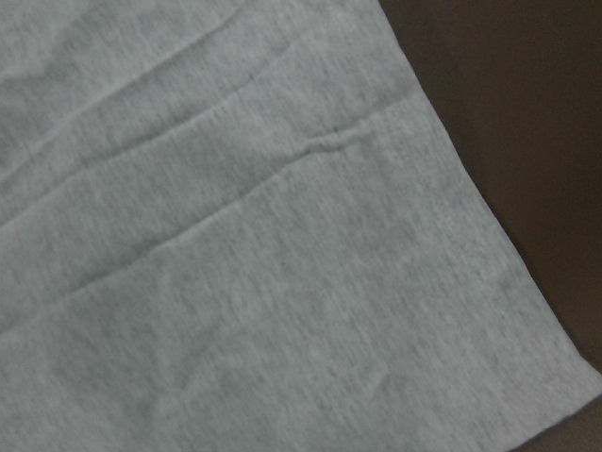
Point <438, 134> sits 17.3 cm from the camera.
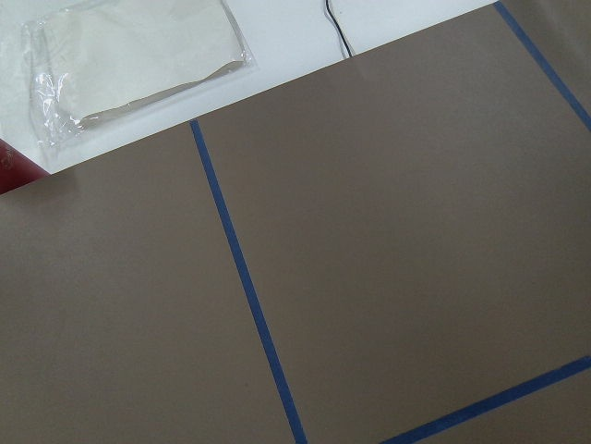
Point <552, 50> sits 49.3 cm from the camera.
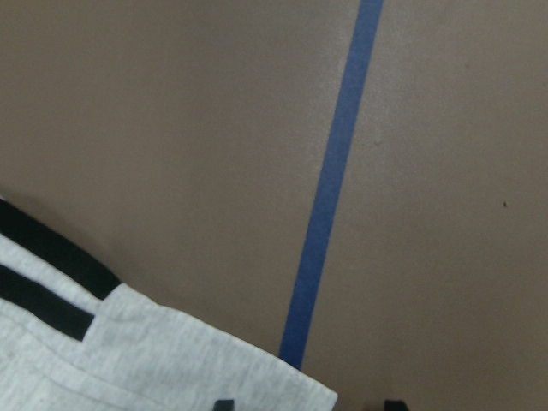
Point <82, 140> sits 17.2 cm from the camera.
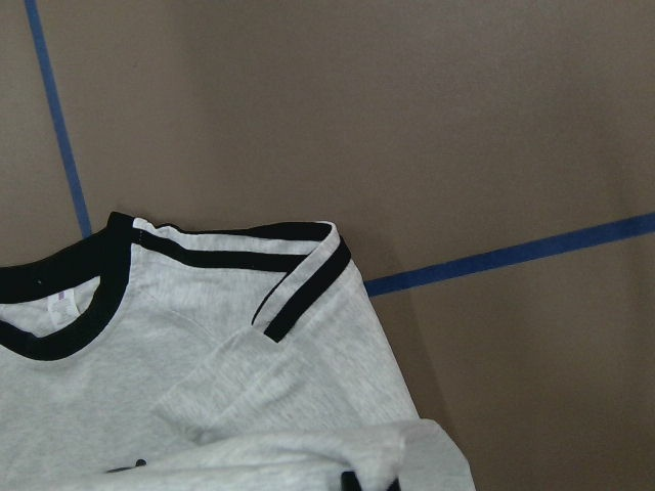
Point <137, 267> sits 32.9 cm from the camera.
